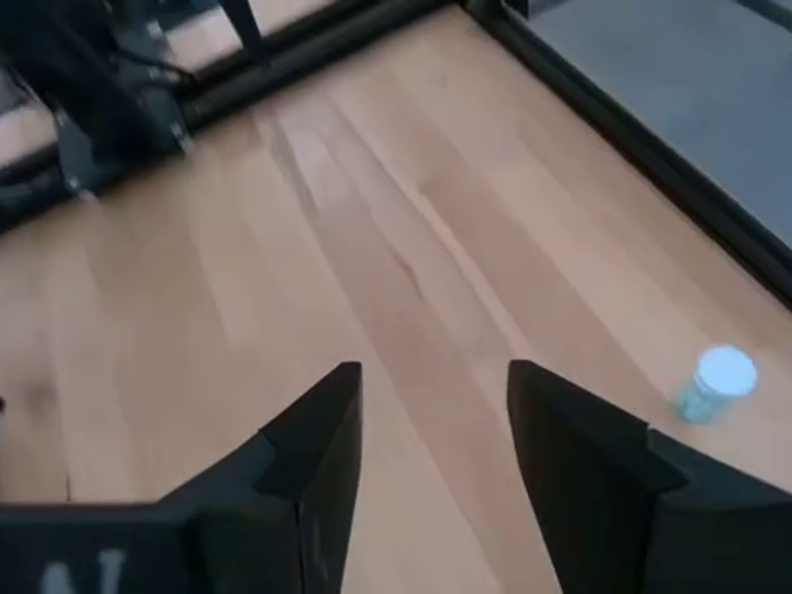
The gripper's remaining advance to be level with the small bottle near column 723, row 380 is 0.14 metres.
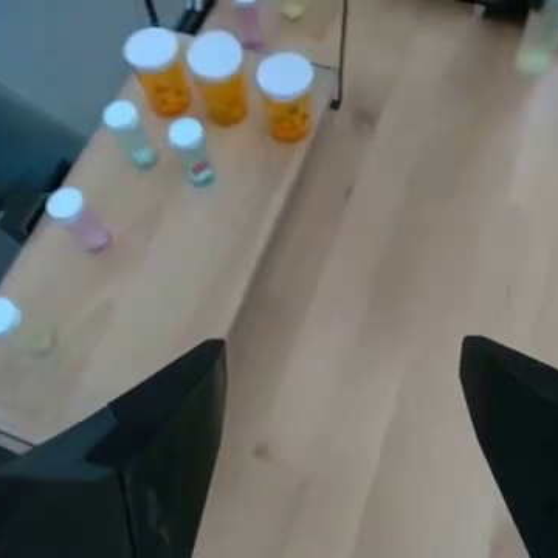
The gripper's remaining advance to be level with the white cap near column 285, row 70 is 0.34 metres.
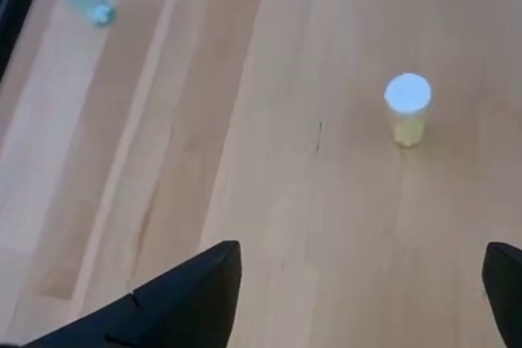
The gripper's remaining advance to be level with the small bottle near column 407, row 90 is 0.16 metres.
